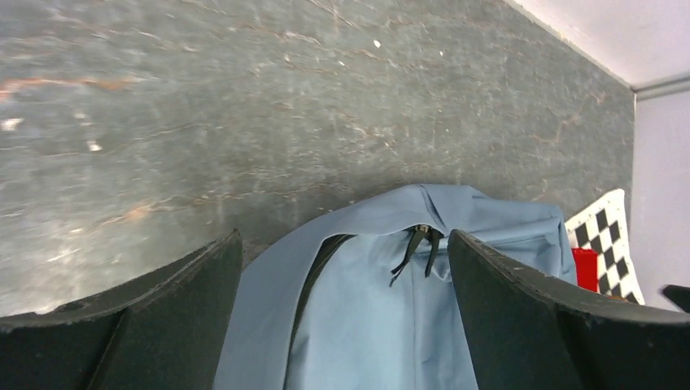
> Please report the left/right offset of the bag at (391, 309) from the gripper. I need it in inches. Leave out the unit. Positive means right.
+1.5
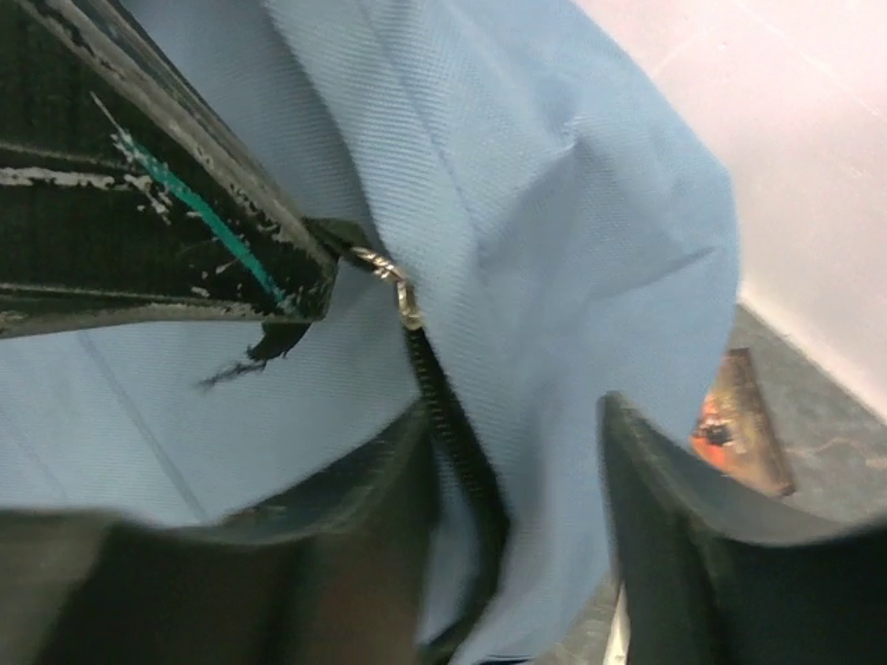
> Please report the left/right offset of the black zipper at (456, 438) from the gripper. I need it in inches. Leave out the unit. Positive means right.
-0.5
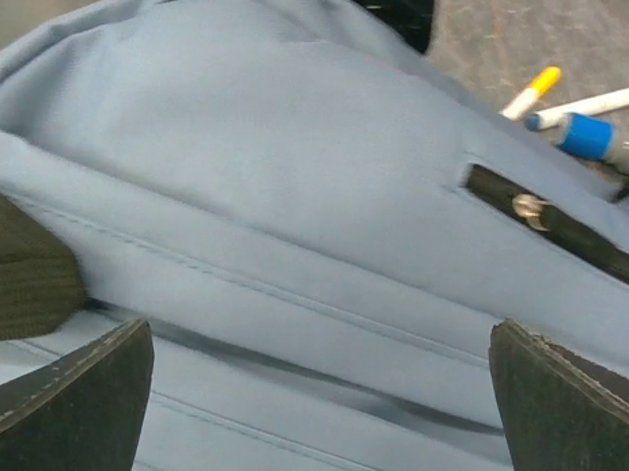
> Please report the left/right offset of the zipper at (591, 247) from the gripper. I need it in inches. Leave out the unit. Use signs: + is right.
+4.8
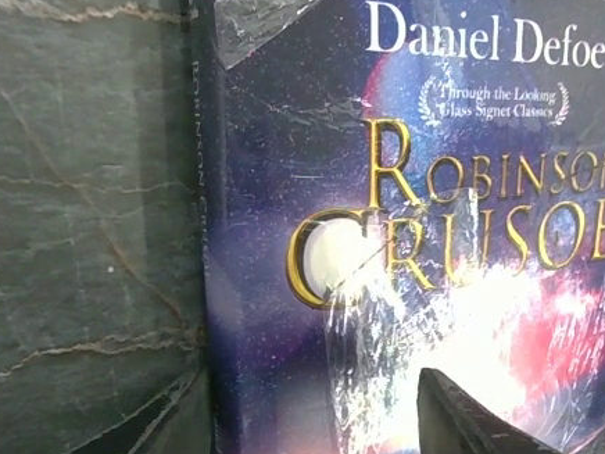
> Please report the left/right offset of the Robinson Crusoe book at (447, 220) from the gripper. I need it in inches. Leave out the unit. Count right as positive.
+1.4
